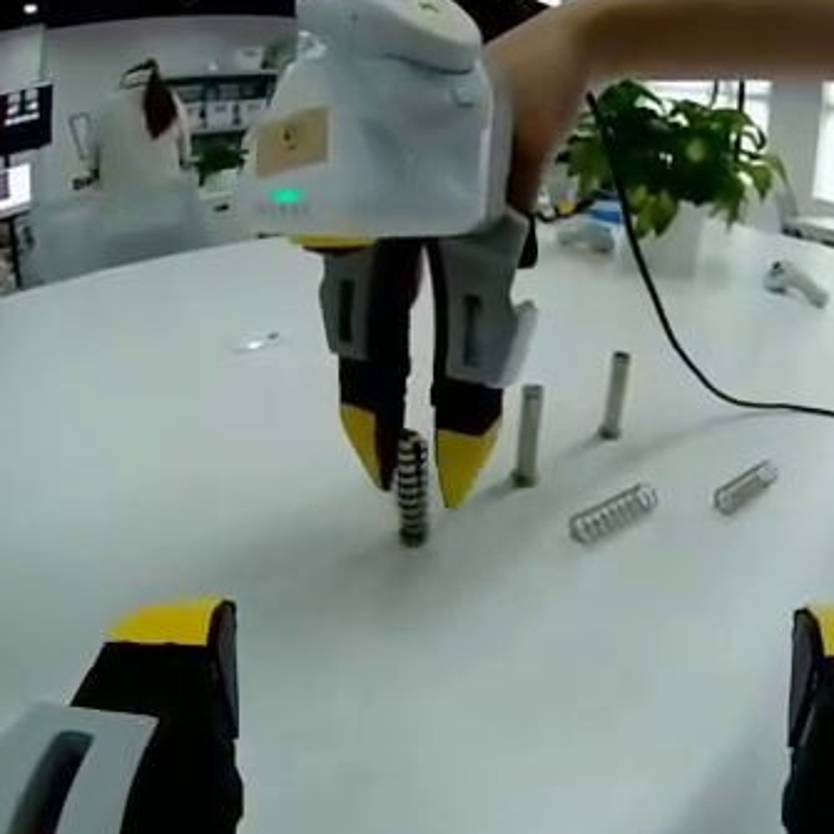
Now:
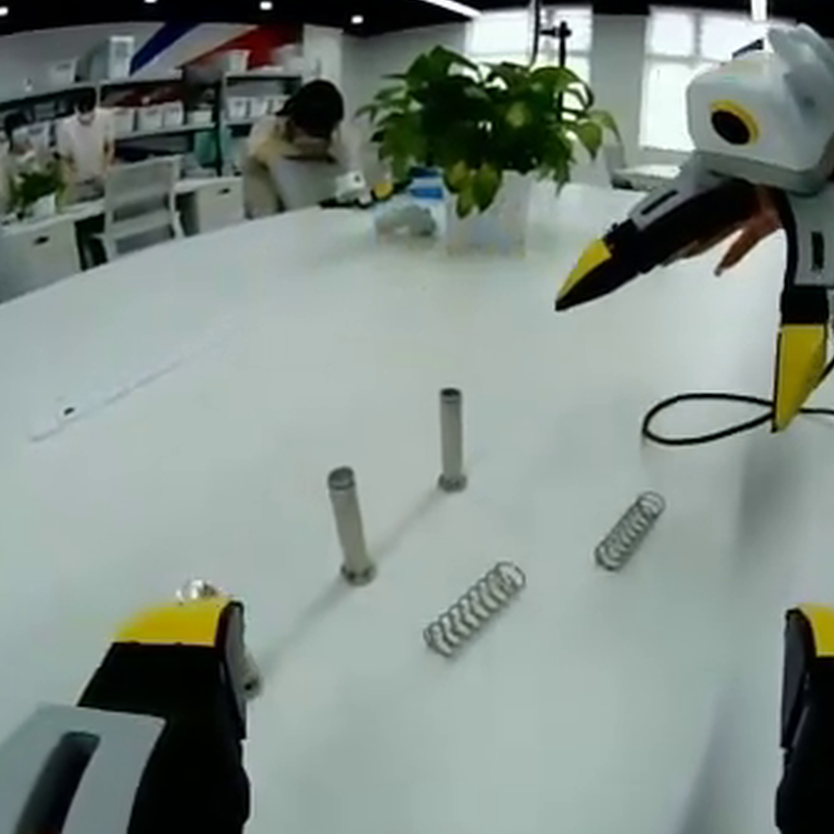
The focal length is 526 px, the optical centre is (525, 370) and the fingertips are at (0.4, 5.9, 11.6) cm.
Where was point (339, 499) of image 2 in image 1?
[528, 406]
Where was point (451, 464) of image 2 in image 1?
[612, 417]
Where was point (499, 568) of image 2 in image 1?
[639, 487]
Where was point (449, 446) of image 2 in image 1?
[612, 402]
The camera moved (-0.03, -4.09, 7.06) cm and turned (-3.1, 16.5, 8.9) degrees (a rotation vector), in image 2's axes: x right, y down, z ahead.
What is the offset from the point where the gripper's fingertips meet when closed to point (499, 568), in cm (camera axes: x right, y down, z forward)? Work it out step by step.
Same point in image 1: (639, 487)
Lens distortion: small
With the camera's turn undone = (639, 487) rotated by (3.1, -16.5, -8.9) degrees = (500, 448)
Shift in y = 448 - 568 = -120 px
Pixels from centre = 448 - 370 = 78 px
Depth = (focal length * move down - pixels from centre * move ahead) / shift = (526 * (-4.09) - 78 * 7.06) / (-120) = (-2151.34 - 550.68) / (-120) = -2702.02 / (-120) = 22.5 cm
Right of the camera ~ -1.2 cm
Down from the camera ~ 8.9 cm
Offset = (right, down, depth) - fingertips = (-1.2, 8.9, 22.5) - (0.4, 5.9, 11.6) = (-1.6, 3.0, 10.9) cm
If I closed now, would that point be between the fingertips? no
